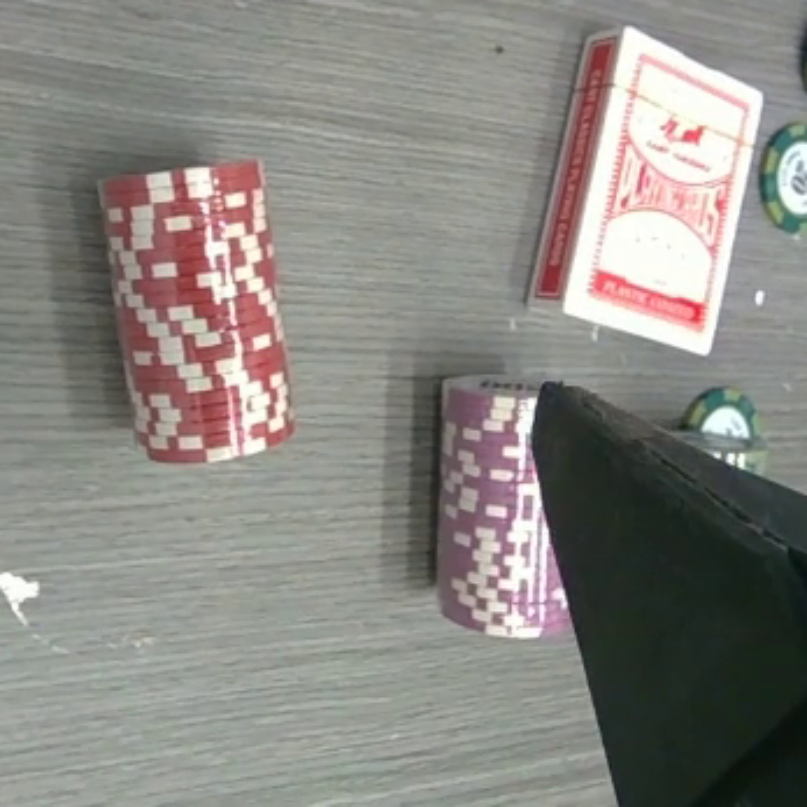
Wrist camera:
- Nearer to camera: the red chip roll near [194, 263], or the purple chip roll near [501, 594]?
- The red chip roll, it seems.
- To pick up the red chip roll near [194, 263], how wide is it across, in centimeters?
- Maybe 3.8 cm.
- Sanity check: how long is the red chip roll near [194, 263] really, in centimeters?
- Around 6.6 cm, longest side.
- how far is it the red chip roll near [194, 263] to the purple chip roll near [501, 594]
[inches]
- 5.1 in or so.
